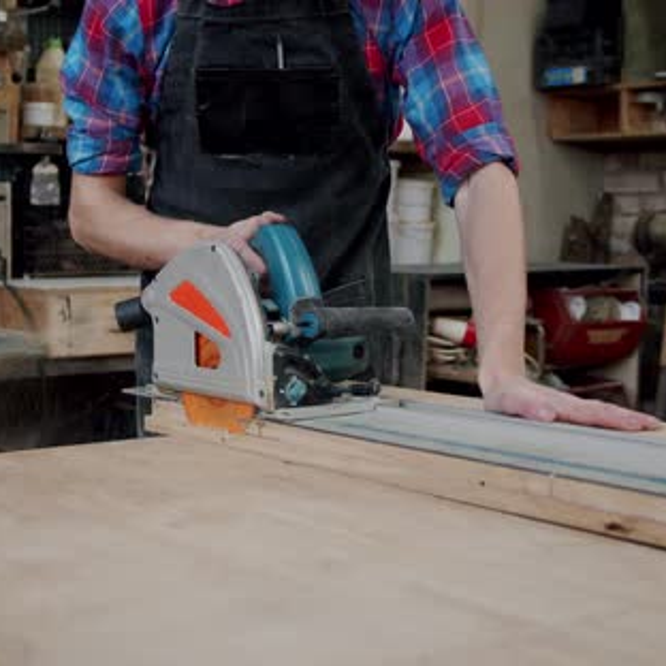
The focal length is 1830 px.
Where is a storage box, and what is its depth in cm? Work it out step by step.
Location: (588, 325)
Endpoints: (536, 316), (645, 325)
Apparent span = sqrt((645 - 536)^2 + (325 - 316)^2) = 109 px
Actual span ≈ 25.7 cm
Depth = focal length * actual span / apparent span = 1830 * 25.7 / 109 = 431.5 cm
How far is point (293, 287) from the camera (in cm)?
226.0
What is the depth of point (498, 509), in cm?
205.2
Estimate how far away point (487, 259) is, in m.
2.51
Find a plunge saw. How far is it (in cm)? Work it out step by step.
Location: (255, 334)
Endpoints: (116, 312), (410, 327)
Apparent span = sqrt((410 - 116)^2 + (327 - 312)^2) = 294 px
Actual span ≈ 36.7 cm
Depth = focal length * actual span / apparent span = 1830 * 36.7 / 294 = 228.4 cm
